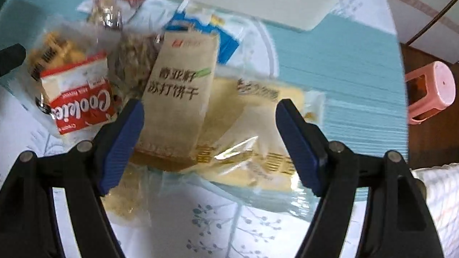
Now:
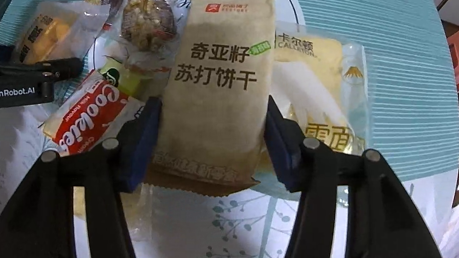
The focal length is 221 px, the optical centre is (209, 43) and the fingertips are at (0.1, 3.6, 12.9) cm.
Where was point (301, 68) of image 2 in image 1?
[268, 112]
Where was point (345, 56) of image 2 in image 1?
[305, 103]
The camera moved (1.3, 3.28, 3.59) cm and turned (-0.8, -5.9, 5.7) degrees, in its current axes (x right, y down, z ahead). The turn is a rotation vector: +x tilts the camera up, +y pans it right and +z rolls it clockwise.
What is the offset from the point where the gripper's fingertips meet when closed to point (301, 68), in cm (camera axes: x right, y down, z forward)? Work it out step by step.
Match in image 1: (268, 112)
Lens distortion: too large to triangulate
Depth by eye ≈ 12.4 cm
Right of the camera ≈ 5.5 cm
Down from the camera ≈ 1.5 cm
Offset = (right, down, depth) − fingertips = (5.5, 1.5, 12.4) − (0.1, 3.6, 12.9) = (5.4, -2.1, -0.5) cm
Between the fingers? no
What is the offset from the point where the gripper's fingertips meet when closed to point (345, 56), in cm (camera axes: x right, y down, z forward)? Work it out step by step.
Match in image 1: (305, 103)
Lens distortion: too large to triangulate
Depth by eye ≈ 15.3 cm
Right of the camera ≈ 11.0 cm
Down from the camera ≈ 1.0 cm
Offset = (right, down, depth) − fingertips = (11.0, 1.0, 15.3) − (0.1, 3.6, 12.9) = (10.9, -2.6, 2.4) cm
Between the fingers? no
